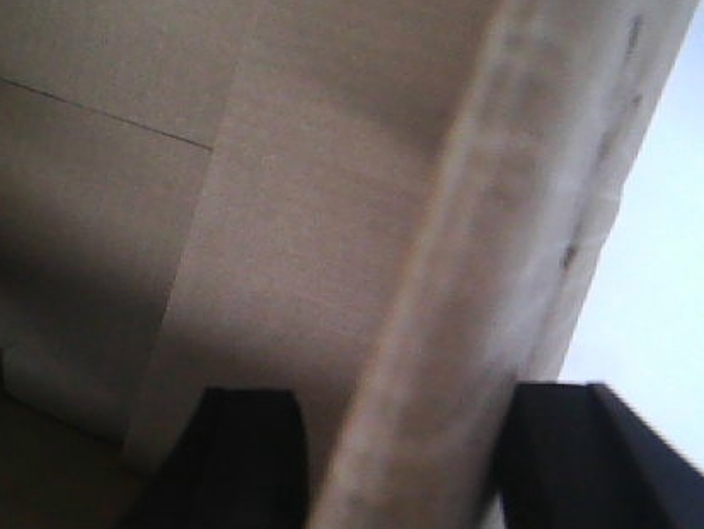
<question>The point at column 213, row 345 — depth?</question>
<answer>Somewhere near 13.4 inches.</answer>
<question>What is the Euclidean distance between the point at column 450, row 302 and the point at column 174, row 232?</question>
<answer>Somewhere around 11.1 inches.</answer>
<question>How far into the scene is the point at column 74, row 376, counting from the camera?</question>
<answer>Its depth is about 14.7 inches.</answer>
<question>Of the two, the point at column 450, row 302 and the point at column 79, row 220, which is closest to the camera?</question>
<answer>It looks like the point at column 450, row 302 is nearer.</answer>
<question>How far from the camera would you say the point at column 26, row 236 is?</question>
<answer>Approximately 14.4 inches.</answer>
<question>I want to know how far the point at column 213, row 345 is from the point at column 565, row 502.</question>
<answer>Straight line: 10.5 inches.</answer>
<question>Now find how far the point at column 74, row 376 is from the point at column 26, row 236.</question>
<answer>approx 2.5 inches</answer>
